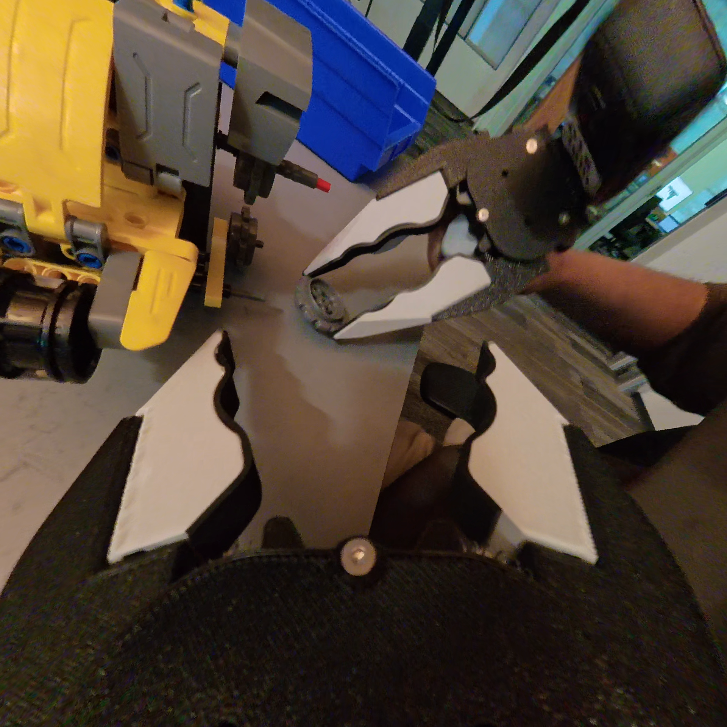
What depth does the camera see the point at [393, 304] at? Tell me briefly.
18.9cm or so.
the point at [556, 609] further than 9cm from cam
No.
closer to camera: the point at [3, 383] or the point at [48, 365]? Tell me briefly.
Looks like the point at [48, 365].
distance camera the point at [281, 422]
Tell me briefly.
Estimated at 17.1cm.
